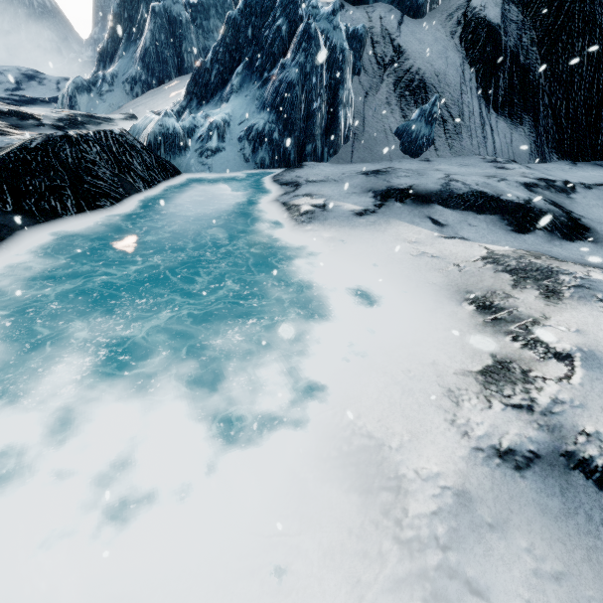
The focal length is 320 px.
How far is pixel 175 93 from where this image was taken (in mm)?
18714

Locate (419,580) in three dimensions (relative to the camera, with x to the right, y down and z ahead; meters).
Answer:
(0.72, 1.70, 1.90)

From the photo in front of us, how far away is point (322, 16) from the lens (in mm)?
13061

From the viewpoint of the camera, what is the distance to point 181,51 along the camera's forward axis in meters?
20.8

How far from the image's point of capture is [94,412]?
3.04 m

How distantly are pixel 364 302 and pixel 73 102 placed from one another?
23.2 m

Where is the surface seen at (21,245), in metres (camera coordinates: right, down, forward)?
(-4.68, -0.93, 5.42)

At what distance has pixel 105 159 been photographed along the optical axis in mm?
7887

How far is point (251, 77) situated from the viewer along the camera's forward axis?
1263cm

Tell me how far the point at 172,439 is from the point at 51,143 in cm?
776

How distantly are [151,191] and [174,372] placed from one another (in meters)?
6.55

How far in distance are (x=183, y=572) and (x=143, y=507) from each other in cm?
57

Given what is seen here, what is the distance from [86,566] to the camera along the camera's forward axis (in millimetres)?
2053

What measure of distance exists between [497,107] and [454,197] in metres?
9.79

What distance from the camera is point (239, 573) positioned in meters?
2.01

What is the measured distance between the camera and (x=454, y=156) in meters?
12.5

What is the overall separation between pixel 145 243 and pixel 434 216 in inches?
242

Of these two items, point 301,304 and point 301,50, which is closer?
point 301,304

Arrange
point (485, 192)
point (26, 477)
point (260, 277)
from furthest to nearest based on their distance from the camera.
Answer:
point (485, 192) > point (260, 277) > point (26, 477)

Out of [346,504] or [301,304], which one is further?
[301,304]

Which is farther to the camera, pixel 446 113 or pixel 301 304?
pixel 446 113

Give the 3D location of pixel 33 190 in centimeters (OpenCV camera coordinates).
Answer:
(-525, -218, 635)

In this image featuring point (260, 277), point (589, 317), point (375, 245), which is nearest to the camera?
point (589, 317)
